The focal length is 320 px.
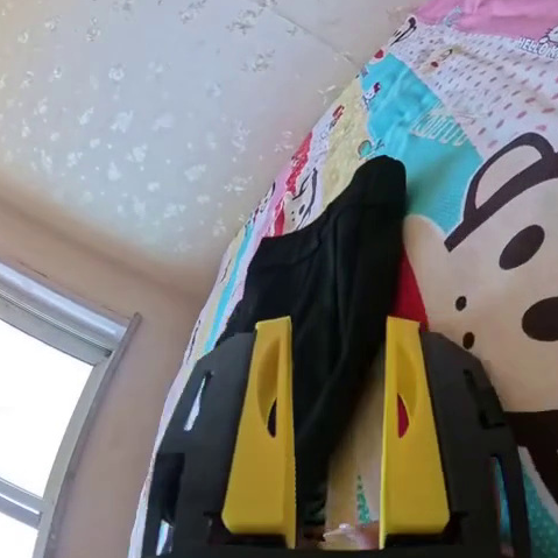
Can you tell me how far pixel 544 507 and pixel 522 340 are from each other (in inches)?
2.68

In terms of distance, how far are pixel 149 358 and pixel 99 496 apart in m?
0.688

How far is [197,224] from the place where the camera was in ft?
4.842

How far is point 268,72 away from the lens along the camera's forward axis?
98.2cm

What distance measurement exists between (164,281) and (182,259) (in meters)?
0.222

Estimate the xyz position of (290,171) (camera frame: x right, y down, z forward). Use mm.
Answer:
(30, -332, 995)

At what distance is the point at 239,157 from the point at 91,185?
0.756 m

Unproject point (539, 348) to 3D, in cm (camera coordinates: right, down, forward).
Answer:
(10.2, 2.4, 9.9)

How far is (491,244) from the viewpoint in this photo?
0.151 meters

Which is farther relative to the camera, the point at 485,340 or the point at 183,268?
the point at 183,268

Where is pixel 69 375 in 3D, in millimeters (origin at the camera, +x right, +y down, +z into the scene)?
(-1119, 453, 1489)

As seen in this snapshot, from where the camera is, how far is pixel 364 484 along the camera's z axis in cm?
14.3

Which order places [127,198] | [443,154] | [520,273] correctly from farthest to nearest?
[127,198]
[443,154]
[520,273]

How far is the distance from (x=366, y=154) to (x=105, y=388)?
57.51 inches

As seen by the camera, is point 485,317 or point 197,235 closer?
point 485,317

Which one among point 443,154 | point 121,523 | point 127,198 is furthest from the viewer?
point 127,198

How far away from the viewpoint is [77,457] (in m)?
1.120

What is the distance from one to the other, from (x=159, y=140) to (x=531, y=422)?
4.611ft

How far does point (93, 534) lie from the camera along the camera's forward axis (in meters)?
0.949

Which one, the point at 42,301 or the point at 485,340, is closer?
the point at 485,340

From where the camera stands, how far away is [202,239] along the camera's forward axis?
60.11 inches

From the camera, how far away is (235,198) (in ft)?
4.415

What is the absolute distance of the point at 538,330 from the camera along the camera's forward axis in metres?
0.103
